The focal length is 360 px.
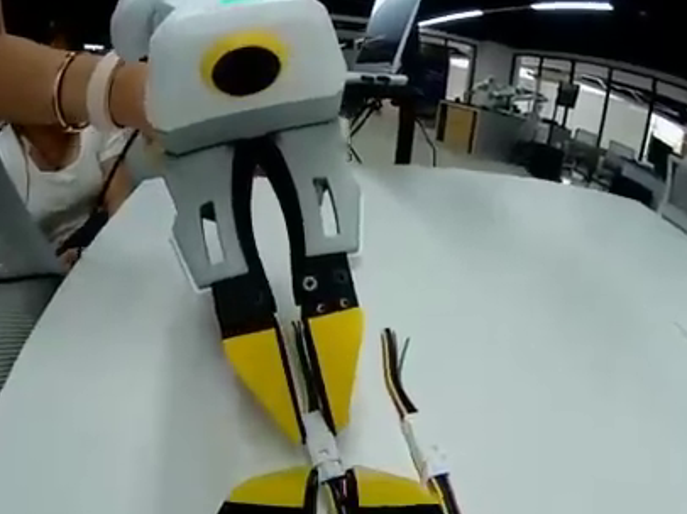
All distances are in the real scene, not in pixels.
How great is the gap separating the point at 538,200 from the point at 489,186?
0.086 meters

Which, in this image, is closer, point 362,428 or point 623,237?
point 362,428

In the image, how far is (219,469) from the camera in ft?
0.406

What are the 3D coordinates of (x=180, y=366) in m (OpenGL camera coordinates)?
(-0.089, -0.058, -0.174)

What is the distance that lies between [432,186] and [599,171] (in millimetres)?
4512

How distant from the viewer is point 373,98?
568mm

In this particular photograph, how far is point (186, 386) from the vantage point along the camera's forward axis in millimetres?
163

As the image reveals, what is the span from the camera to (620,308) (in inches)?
10.18

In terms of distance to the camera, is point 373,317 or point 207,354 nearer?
point 207,354

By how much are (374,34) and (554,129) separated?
4.570 m

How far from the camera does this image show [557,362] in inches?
7.63

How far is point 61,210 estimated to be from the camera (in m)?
0.576

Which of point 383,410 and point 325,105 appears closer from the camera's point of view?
point 325,105

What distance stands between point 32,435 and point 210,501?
110 millimetres

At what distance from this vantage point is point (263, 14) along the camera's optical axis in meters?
0.090

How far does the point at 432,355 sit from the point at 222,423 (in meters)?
0.120

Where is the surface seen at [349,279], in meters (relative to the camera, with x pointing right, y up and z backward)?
(0.002, -0.009, -0.136)

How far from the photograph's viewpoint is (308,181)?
14.3 centimetres

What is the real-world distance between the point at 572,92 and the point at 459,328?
15.406 feet

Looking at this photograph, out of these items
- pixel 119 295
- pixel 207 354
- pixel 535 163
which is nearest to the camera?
pixel 207 354

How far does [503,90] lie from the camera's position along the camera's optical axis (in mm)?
4290

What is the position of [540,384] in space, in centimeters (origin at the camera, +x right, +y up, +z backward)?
(11.7, -7.0, -17.7)

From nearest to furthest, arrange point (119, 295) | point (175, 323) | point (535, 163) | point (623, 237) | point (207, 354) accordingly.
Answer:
point (207, 354), point (175, 323), point (119, 295), point (623, 237), point (535, 163)
